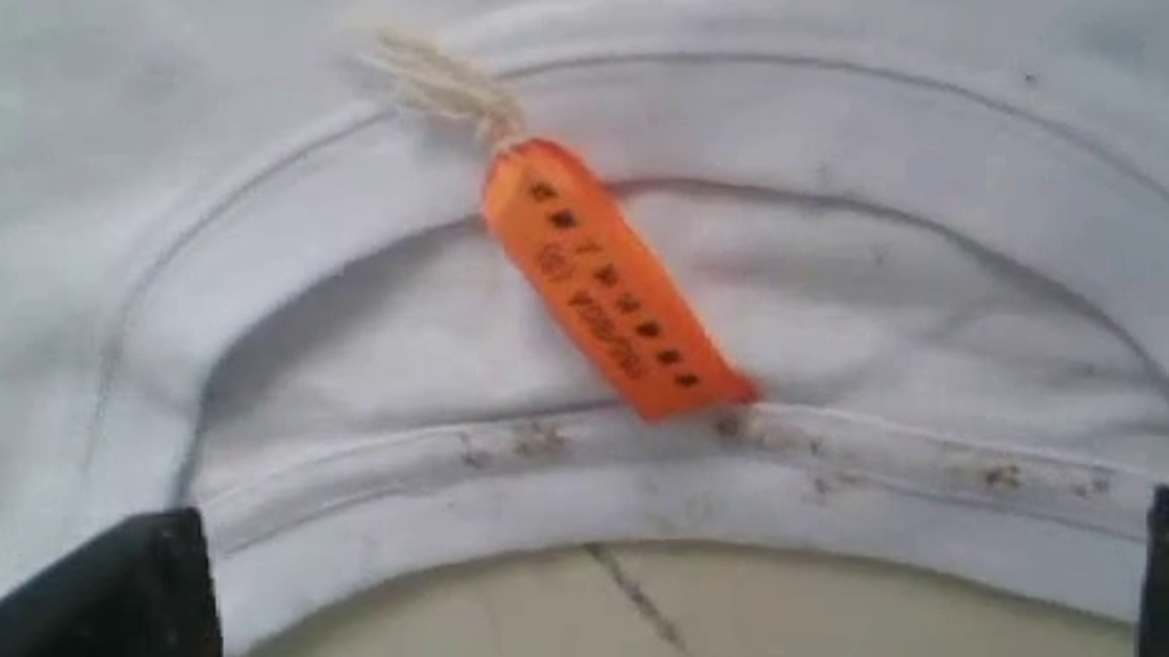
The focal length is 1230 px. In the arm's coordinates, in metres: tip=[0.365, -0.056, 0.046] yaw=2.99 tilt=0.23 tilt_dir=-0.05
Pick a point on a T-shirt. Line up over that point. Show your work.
T-shirt: pixel (1007, 53)
Going straight down, the gripper lands at: (759, 351)
Error right in the picture ≈ 0.028 m
Error up in the picture ≈ 0.042 m
Picture right, in the arm's axes = (cos(yaw), sin(yaw)) = (cos(2.99), sin(2.99)) = (-0.989, 0.151)
Picture up, in the arm's axes = (-sin(yaw), cos(yaw)) = (-0.151, -0.989)
Move = error right · picture right + error up · picture up = 0.028 · (-0.989, 0.151) + 0.042 · (-0.151, -0.989) = (-0.034, -0.037) m
New position = tip + move = (0.365, -0.056) + (-0.034, -0.037) = (0.331, -0.093) m
Distance to move = √((-0.034)² + (-0.037)²) = 0.050 m
Lined up before moving (within 0.02 m)? 0.050 ≥ 0.02, so no
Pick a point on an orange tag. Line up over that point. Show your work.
Orange tag: pixel (555, 216)
Going straight down, the gripper lands at: (759, 351)
Error right in the picture ≈ -0.026 m
Error up in the picture ≈ 0.021 m
Picture right, in the arm's axes = (cos(yaw), sin(yaw)) = (cos(2.99), sin(2.99)) = (-0.989, 0.151)
Picture up, in the arm's axes = (-sin(yaw), cos(yaw)) = (-0.151, -0.989)
Move = error right · picture right + error up · picture up = -0.026 · (-0.989, 0.151) + 0.021 · (-0.151, -0.989) = (0.023, -0.025) m
New position = tip + move = (0.365, -0.056) + (0.023, -0.025) = (0.388, -0.081) m
Distance to move = √(0.023² + (-0.025)²) = 0.034 m
Lined up before moving (within 0.02 m)? 0.034 ≥ 0.02, so no
